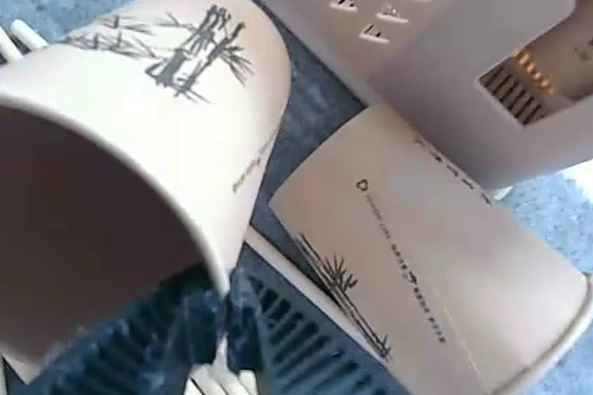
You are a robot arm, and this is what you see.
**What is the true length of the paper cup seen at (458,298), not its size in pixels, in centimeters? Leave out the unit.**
8.7

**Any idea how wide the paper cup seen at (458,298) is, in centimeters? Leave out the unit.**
5.8

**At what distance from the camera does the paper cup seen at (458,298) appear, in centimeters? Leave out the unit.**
17.7

